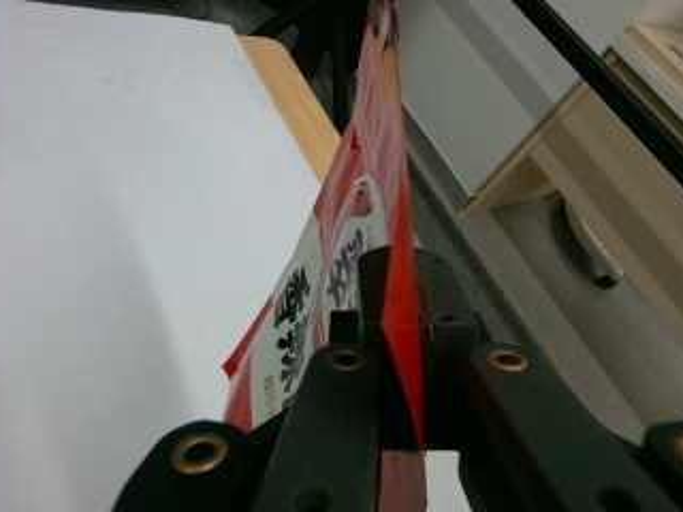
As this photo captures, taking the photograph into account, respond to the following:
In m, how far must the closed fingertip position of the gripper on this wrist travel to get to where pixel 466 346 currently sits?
0.038

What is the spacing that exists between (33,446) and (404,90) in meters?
1.654

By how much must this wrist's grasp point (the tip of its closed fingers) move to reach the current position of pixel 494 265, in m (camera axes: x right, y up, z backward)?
(0.503, -0.026, -1.435)

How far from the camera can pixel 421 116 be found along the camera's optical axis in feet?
5.505

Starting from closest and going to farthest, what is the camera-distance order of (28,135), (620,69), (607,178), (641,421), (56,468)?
(56,468)
(28,135)
(620,69)
(607,178)
(641,421)

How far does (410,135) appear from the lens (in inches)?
68.24

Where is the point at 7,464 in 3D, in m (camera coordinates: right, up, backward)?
(-0.197, -0.123, -0.279)

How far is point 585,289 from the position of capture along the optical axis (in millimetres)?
1679

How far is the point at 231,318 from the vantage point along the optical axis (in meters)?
0.390

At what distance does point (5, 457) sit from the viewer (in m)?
0.281

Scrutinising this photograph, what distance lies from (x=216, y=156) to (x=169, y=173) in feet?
0.182

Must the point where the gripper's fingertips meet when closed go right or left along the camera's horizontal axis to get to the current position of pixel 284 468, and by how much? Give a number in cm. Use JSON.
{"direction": "left", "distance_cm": 1.9}

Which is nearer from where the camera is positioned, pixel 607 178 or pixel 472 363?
pixel 472 363

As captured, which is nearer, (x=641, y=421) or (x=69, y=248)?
(x=69, y=248)

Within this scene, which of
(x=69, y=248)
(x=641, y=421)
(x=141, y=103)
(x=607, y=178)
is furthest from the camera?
(x=641, y=421)

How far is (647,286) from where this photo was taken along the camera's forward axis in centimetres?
121.1

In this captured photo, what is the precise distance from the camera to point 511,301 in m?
1.480

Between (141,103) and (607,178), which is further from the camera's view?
(607,178)

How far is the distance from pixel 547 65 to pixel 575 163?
0.287 meters

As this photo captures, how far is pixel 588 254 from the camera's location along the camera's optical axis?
1.808 m

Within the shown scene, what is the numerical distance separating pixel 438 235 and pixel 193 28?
42.77 inches

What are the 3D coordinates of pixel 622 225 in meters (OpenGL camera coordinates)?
(0.766, 0.085, -1.232)

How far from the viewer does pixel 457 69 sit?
59.07 inches

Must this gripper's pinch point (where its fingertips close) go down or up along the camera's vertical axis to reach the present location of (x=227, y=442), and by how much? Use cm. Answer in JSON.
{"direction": "down", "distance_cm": 1.7}

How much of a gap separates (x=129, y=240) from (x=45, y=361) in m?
0.115

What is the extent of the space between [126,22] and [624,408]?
63.43 inches

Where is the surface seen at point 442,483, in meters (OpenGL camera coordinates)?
(0.085, -0.189, -0.381)
